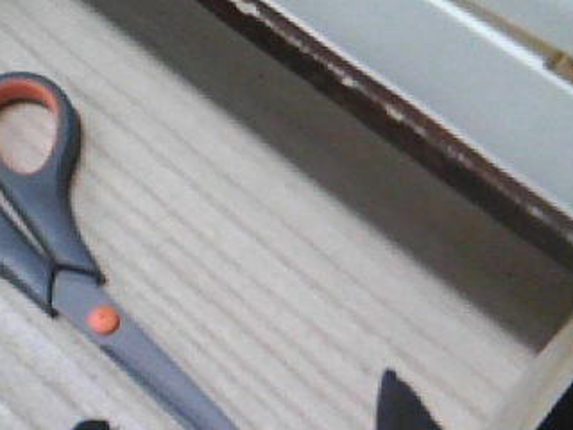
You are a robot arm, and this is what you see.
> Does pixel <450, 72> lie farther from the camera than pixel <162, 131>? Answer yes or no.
No.
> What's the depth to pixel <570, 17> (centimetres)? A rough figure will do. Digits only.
19
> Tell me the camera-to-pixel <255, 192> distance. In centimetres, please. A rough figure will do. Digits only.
32
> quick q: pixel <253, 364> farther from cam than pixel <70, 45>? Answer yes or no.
No.
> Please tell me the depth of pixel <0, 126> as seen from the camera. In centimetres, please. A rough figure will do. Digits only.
33
